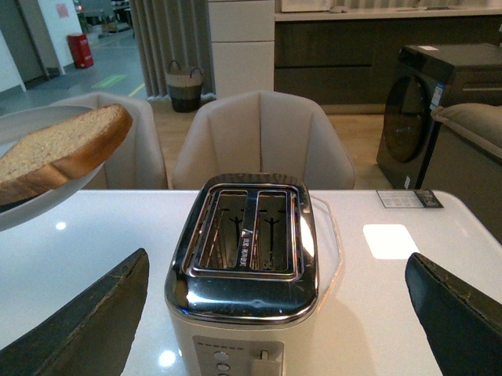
sideways offset the bread seen at [63, 160] vs gripper
A. right by 0.147 meters
B. left by 0.147 meters
B
The gripper tips — how far from the plate seen at [16, 124]?
A. 0.229 meters
B. 0.400 meters
C. 0.696 meters
D. 0.132 meters
B
I'd like the distance from the camera to the bread seen at [63, 160].
A. 0.821 meters
B. 0.122 meters
C. 0.230 meters
D. 0.435 meters
C
